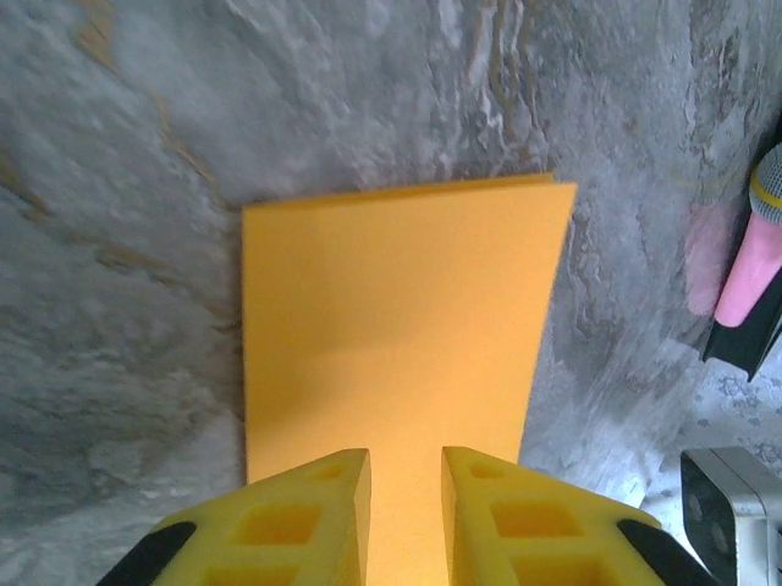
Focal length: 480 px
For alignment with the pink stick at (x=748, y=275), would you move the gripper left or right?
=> My answer: right.
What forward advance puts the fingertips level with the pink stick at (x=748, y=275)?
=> Roughly 26.0 cm ahead of the tips.
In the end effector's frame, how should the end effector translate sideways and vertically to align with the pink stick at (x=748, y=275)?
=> Move 25.8 cm to the right and 6.9 cm down.
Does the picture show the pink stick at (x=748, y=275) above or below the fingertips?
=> In the picture, the pink stick at (x=748, y=275) is above the fingertips.
